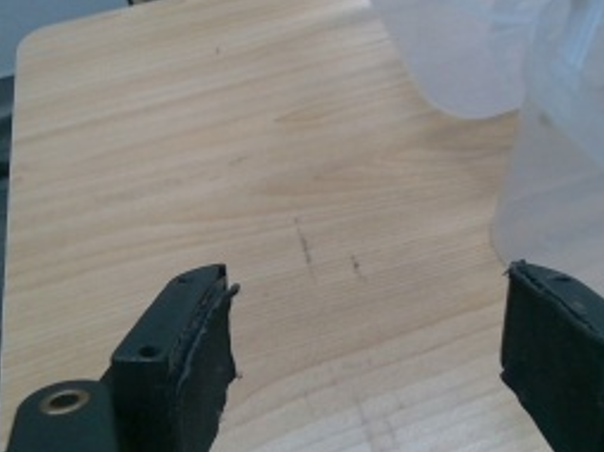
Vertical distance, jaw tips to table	10.7 centimetres
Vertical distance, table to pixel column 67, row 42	0.0 centimetres
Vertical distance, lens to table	20.5 centimetres
